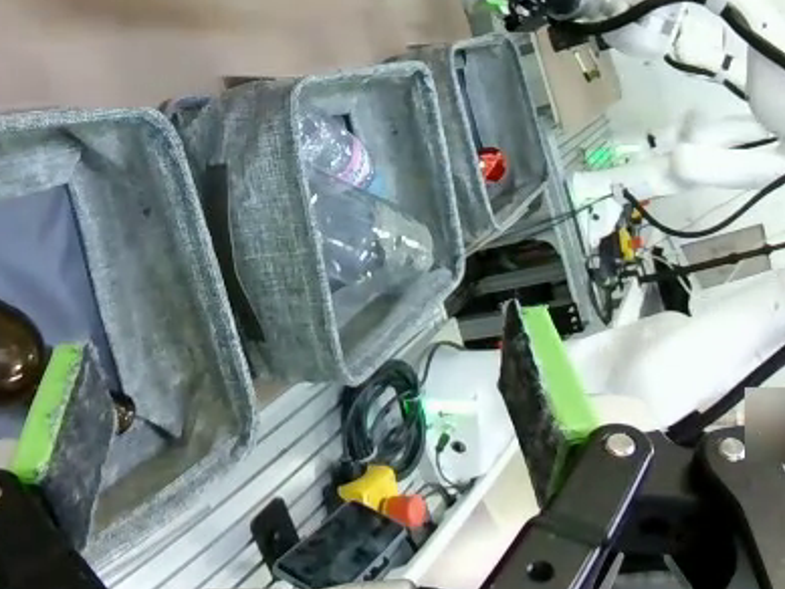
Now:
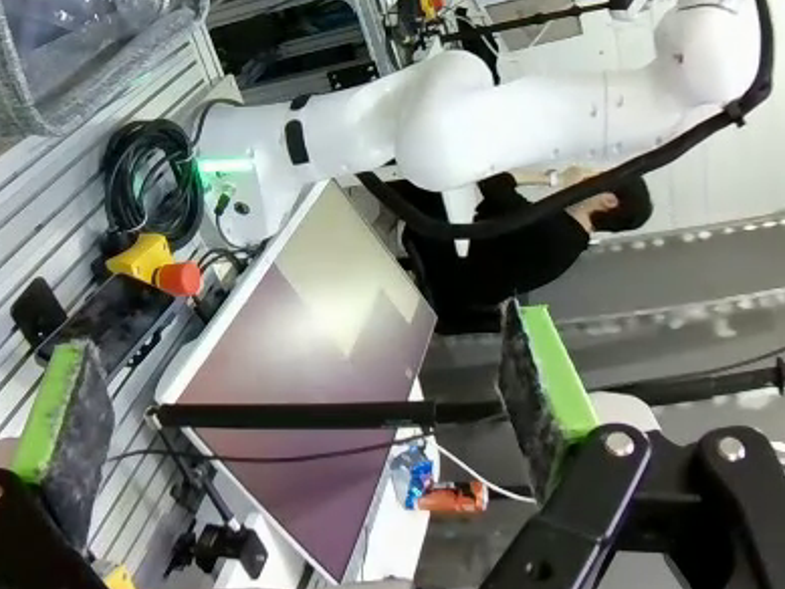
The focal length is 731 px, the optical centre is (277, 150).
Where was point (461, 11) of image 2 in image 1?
[657, 250]
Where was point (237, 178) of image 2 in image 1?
[457, 418]
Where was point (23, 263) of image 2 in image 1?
[266, 483]
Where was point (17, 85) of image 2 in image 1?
[331, 341]
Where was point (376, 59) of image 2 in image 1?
[577, 301]
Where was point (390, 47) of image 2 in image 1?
[591, 289]
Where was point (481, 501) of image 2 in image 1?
out of view
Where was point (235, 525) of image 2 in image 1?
out of view
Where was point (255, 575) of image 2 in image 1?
out of view
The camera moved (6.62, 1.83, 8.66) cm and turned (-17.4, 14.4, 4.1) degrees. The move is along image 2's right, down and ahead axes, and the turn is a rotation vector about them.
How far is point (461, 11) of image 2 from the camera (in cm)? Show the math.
In image 1: (657, 250)
Lens distortion: too large to triangulate
Depth by eye ≈ 250.8 cm
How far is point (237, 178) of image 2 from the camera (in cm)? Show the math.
In image 1: (457, 418)
Lens distortion: too large to triangulate
Depth by eye ≈ 95.1 cm
